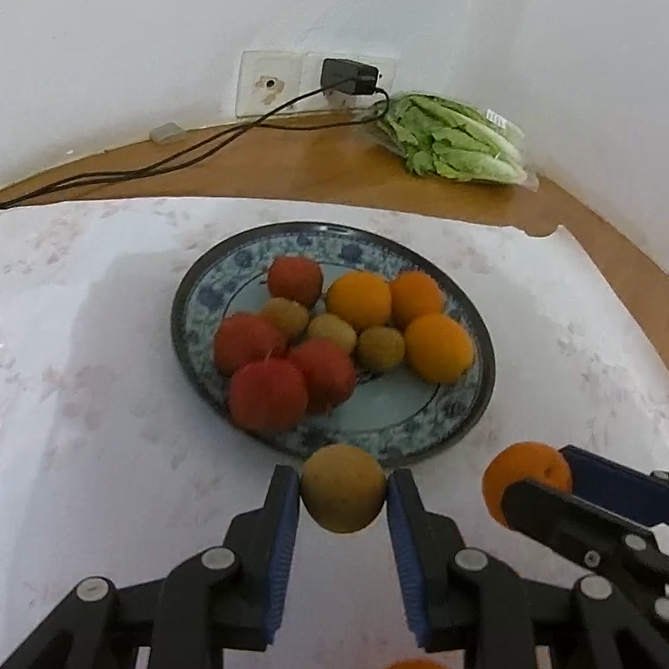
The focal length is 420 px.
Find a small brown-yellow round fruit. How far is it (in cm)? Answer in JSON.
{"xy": [342, 486], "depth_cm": 11.2}
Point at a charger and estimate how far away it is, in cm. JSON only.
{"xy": [354, 77], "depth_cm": 40.5}
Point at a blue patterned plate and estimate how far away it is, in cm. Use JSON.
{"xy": [403, 418], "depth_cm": 20.2}
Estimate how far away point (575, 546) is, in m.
0.103
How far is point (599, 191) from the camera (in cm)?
51.7
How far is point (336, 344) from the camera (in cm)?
20.1
